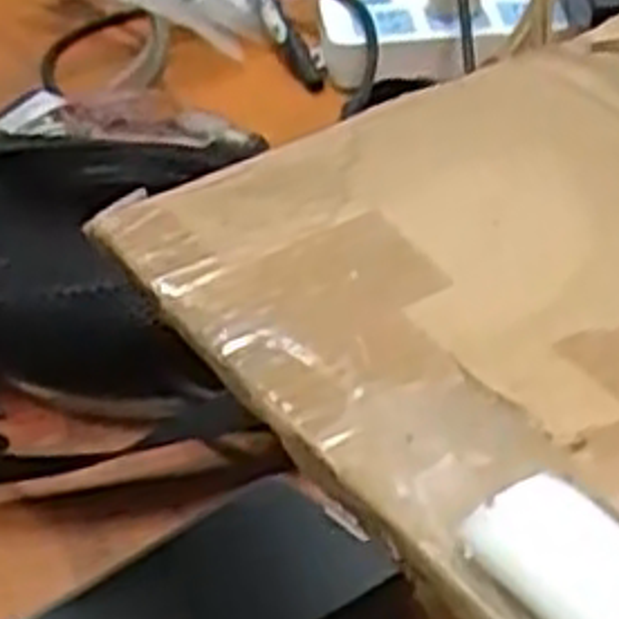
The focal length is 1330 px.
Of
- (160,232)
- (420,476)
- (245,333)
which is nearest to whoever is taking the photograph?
(420,476)

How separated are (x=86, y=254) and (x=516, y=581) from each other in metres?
0.309

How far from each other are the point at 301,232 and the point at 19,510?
183mm

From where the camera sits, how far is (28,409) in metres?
0.530

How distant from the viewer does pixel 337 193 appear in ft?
1.273

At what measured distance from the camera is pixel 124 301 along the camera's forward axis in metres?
0.528

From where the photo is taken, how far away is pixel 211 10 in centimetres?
78.9

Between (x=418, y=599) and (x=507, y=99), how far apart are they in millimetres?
165

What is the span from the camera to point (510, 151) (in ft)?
1.301

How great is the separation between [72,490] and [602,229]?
232 mm

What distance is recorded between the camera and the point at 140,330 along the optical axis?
524mm

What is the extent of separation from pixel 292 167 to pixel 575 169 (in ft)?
0.276

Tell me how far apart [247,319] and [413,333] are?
0.044 m

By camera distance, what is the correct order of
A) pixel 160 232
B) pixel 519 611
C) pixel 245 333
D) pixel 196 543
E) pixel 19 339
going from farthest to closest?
pixel 19 339 → pixel 196 543 → pixel 160 232 → pixel 245 333 → pixel 519 611

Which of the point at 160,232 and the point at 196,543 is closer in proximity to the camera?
the point at 160,232

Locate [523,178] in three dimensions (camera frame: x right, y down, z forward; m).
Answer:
(0.062, -0.037, 0.383)

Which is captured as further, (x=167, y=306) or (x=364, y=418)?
(x=167, y=306)

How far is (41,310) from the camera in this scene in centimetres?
52.9

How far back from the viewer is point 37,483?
1.611 feet

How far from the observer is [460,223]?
368mm

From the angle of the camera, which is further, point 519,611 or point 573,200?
point 573,200

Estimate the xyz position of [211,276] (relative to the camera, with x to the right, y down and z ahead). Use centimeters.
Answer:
(-2.6, -0.8, 36.0)

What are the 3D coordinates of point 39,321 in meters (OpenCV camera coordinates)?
(-0.106, 0.005, 0.533)
